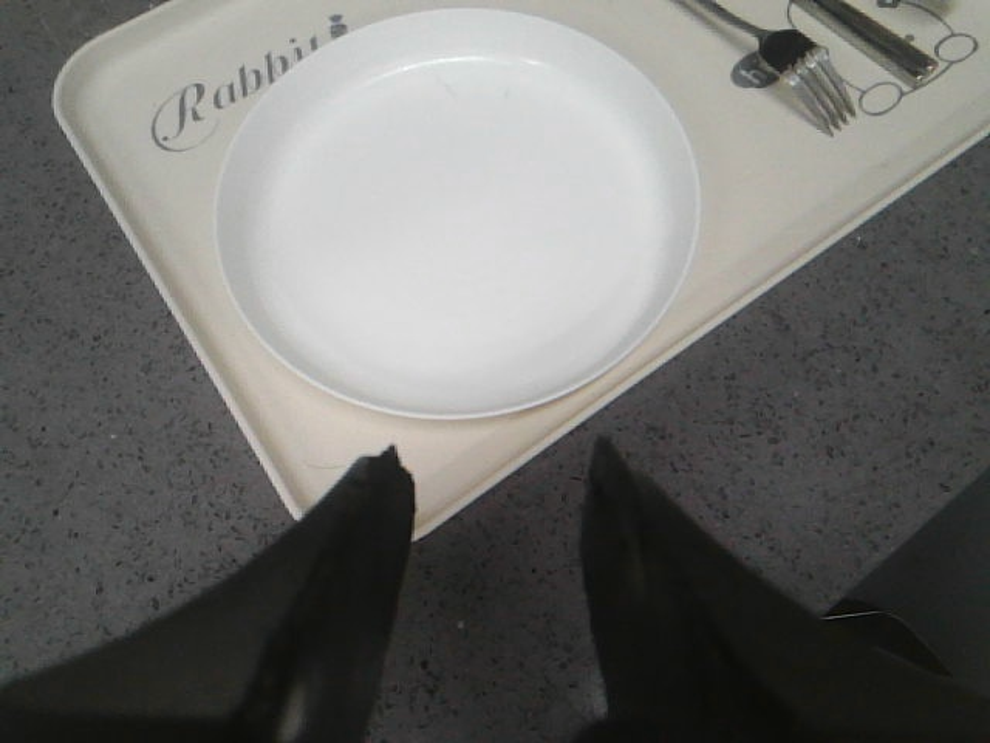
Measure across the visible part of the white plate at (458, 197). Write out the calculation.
Physical span ≈ 18.4 cm
Edge pixels: (217, 213), (698, 213)
Span in pixels = 698 - 217 = 481 px
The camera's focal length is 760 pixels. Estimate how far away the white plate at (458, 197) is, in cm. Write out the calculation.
Distance = focal length · physical span / span in pixels = 760 · 18.4 / 481 = 29.1 cm
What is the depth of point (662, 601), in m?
0.087
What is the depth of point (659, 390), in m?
0.279
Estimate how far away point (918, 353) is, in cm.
28.1
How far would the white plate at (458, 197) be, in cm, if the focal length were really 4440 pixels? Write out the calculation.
Distance = focal length · physical span / span in pixels = 4440 · 18.4 / 481 = 169.8 cm
